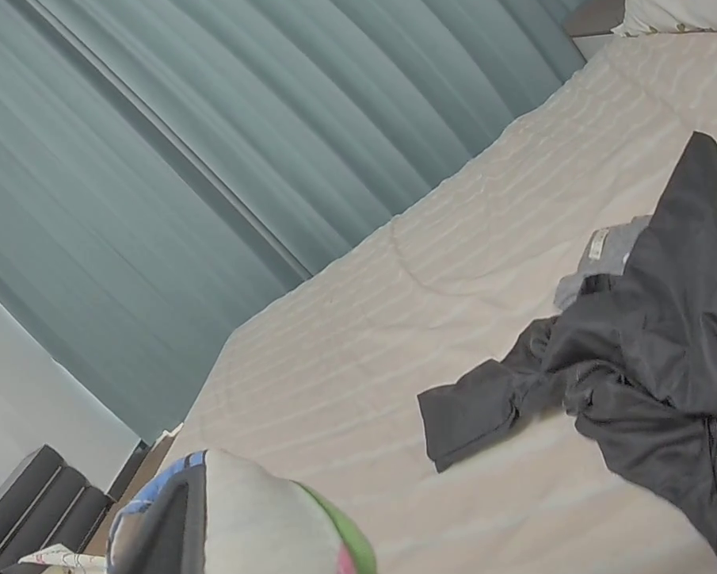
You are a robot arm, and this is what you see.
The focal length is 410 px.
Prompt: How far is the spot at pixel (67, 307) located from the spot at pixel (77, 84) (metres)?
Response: approx. 1.22 m

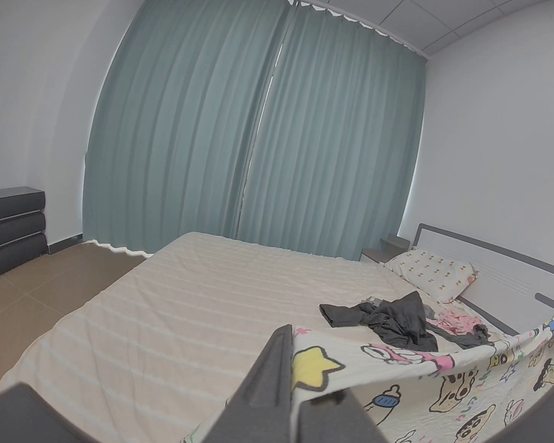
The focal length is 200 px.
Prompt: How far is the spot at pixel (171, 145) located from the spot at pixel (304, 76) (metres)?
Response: approx. 1.34 m

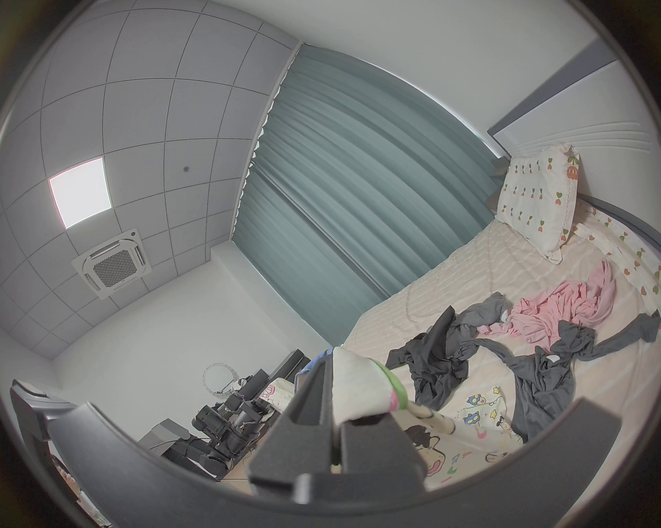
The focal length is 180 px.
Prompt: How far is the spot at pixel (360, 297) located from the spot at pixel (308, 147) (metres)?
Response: approx. 1.86 m

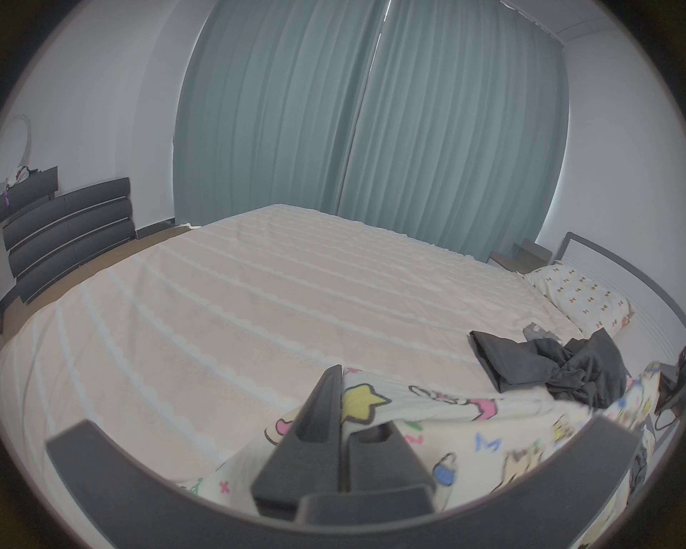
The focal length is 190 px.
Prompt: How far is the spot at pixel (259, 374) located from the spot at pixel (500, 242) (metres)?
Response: approx. 1.82 m

